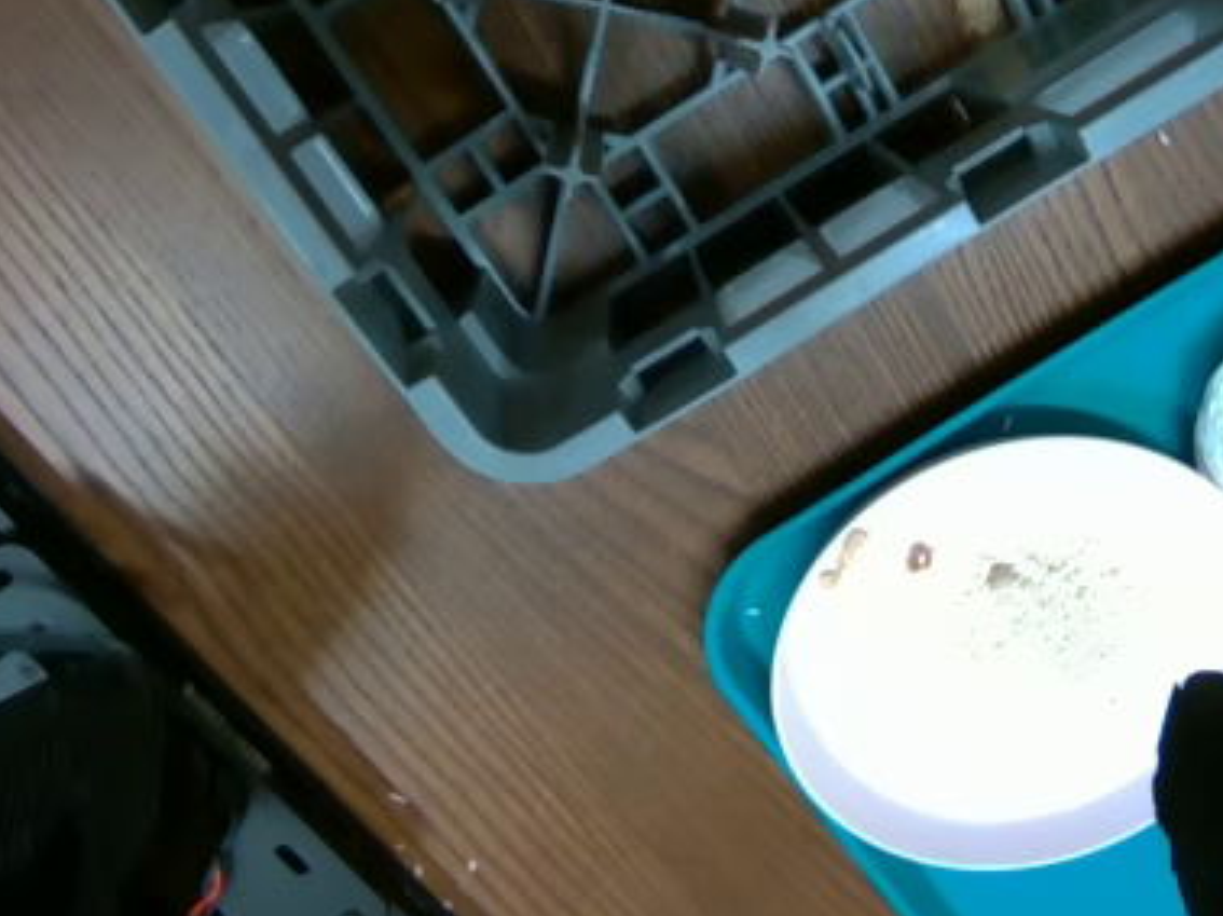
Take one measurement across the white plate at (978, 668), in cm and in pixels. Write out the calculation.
Physical size ~ 18.4 cm
Edge pixels: (861, 833), (1176, 464)
Size in pixels = sqrt((1176 - 861)**2 + (833 - 464)**2) = 485 px
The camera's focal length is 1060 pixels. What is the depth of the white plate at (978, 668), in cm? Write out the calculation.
Distance from the camera = focal length * physical size / size in pixels = 1060 * 18.4 / 485 = 40.2 cm
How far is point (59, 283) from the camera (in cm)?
34.0
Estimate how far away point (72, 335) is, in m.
0.345
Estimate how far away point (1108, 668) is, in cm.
40.0
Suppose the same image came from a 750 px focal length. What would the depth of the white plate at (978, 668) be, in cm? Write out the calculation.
Distance from the camera = focal length * physical size / size in pixels = 750 * 18.4 / 485 = 28.5 cm
